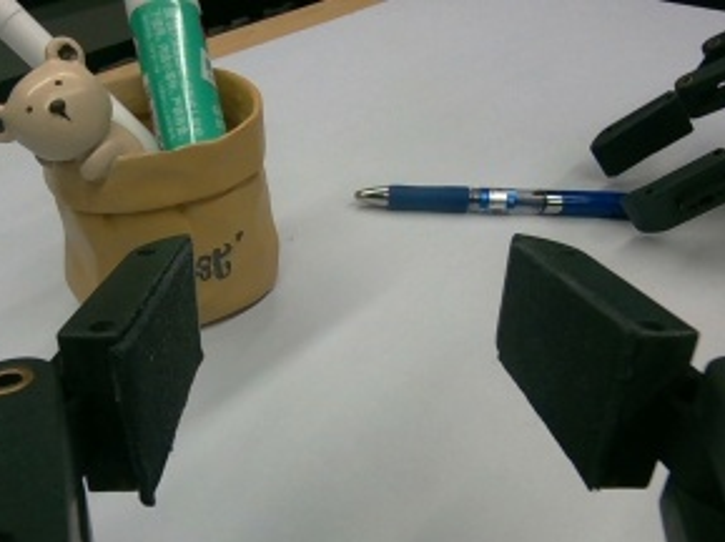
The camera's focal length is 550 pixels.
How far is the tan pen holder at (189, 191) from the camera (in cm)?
18.8
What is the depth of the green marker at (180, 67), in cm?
18.6
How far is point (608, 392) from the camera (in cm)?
7.7
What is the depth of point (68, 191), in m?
0.168
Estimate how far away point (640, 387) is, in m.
0.075
